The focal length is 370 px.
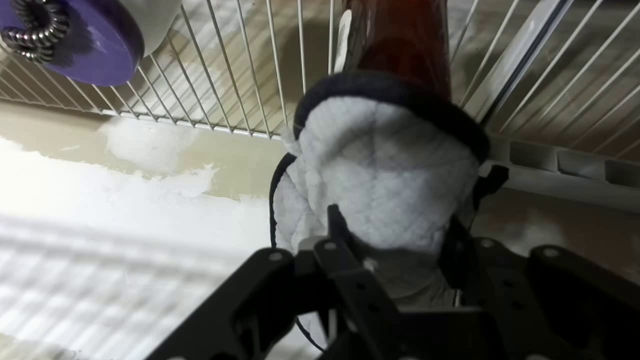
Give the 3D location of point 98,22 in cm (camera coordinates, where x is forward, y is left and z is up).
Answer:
(21.8, 13.3, 9.5)

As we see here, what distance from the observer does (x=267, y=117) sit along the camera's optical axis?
1.597 ft

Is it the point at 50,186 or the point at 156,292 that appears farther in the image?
the point at 50,186

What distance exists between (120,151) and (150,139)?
0.04m

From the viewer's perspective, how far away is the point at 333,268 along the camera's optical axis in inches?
4.29

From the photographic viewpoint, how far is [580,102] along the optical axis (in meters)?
0.33

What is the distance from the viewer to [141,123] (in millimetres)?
514

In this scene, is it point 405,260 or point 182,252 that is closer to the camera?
point 405,260

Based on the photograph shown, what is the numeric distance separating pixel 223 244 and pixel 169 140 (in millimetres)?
172

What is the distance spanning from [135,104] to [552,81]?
48.5 cm

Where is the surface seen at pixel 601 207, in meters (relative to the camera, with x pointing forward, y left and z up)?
(0.450, -0.343, -0.031)

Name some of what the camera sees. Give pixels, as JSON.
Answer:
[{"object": "bottle", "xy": [407, 45]}]

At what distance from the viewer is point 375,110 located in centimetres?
13.5

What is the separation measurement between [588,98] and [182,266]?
0.45 m

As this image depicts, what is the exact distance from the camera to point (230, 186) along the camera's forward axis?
474 millimetres

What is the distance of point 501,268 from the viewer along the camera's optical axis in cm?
10.5

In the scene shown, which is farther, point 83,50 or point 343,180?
point 83,50

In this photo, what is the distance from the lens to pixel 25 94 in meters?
0.52
